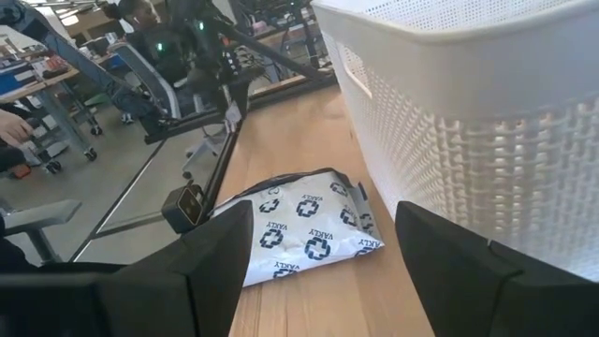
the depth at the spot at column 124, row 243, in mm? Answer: 1943
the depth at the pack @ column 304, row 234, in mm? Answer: 291
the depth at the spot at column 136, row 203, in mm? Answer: 2289
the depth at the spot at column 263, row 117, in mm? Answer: 733
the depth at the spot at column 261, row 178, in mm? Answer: 493
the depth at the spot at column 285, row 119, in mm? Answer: 672
